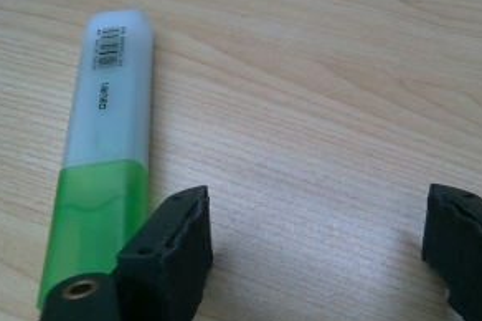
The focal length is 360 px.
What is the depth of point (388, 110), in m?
0.136
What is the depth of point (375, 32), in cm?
15.9
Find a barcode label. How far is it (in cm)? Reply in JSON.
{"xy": [108, 58], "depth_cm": 12.8}
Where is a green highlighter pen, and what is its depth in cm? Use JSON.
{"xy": [98, 217], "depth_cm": 9.6}
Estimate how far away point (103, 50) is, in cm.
13.0
